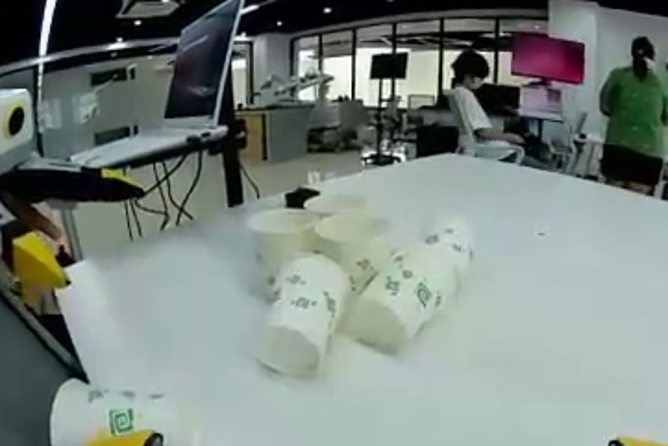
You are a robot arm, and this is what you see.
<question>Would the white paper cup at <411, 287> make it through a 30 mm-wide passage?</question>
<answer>no</answer>
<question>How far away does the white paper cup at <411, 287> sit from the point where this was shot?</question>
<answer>~307 mm</answer>
